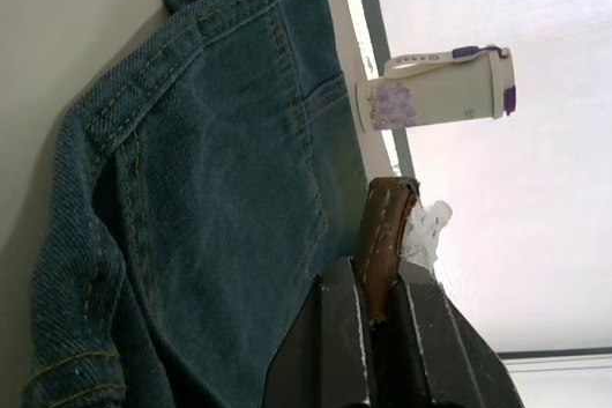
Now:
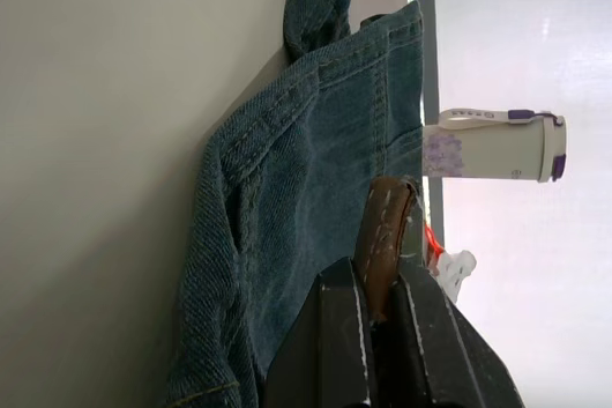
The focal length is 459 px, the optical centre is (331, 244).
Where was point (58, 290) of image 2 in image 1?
out of view
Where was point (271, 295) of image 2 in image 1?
[178, 263]
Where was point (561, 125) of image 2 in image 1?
[507, 56]
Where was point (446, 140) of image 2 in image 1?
[394, 90]
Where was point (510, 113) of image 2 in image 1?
[455, 52]
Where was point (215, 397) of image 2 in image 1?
[64, 368]
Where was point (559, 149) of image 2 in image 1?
[508, 82]
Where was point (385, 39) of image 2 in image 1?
out of view
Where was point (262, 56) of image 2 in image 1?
[143, 19]
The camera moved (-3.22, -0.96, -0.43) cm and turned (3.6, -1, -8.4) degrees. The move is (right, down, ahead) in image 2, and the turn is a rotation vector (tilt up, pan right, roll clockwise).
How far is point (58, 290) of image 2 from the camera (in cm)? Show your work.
Match in image 1: out of view, so can't triangulate
Depth by eye ≈ 9.3 cm
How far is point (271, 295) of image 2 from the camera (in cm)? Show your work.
Match in image 1: (178, 263)
Lens distortion: small
With the camera's turn undone = (178, 263) rotated by (-3.6, 1, 8.4) degrees = (183, 270)
Disparity in x = 183 - 271 = -88 px
Pixels from centre = 183 - 331 = -148 px
Depth = (focal length · move right - pixels from centre · move ahead) / disparity = (459 · (-3.22) - (-148) · (-0.43)) / (-88) = (-1477.98 - 63.64) / (-88) = -1541.62 / (-88) = 17.5 cm
